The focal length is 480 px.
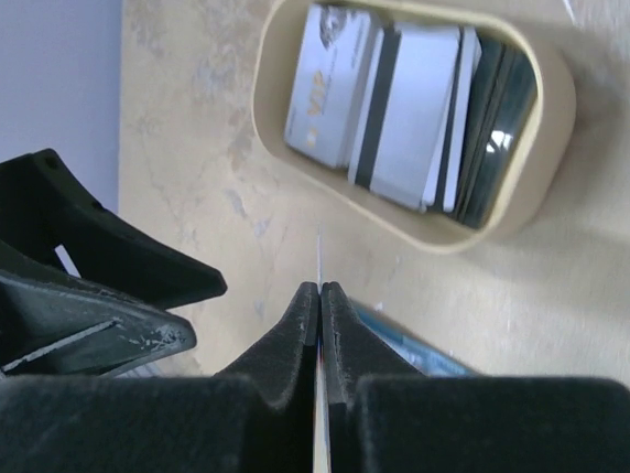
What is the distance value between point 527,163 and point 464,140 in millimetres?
53

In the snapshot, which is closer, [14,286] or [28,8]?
[14,286]

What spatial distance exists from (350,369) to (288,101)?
0.27 metres

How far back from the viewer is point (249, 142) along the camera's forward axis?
39.9 cm

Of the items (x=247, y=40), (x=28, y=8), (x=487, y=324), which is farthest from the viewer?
(x=28, y=8)

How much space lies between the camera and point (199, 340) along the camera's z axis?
50.7cm

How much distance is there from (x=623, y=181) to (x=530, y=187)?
0.128 ft

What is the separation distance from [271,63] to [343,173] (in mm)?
85

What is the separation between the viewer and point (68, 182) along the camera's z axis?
0.25 m

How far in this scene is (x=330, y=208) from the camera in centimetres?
33.2

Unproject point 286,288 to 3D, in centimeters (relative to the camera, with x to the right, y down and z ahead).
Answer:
(-2.2, 4.1, 38.1)

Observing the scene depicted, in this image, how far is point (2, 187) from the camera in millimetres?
230

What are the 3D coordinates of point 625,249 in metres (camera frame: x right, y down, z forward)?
(0.131, 0.006, 0.197)

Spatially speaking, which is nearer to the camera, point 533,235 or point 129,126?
point 533,235

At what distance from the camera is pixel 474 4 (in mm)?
237

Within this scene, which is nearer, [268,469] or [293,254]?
[268,469]

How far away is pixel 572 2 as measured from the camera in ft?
0.67

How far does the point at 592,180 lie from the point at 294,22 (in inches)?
7.64

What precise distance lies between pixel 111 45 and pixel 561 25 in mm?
574

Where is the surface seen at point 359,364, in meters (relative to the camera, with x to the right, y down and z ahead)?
(0.008, 0.022, 0.082)

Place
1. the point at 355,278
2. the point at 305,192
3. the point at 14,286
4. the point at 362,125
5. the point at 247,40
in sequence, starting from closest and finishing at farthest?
the point at 14,286, the point at 362,125, the point at 355,278, the point at 305,192, the point at 247,40

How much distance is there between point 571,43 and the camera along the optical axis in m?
0.20

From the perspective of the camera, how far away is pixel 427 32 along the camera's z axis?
0.24 meters
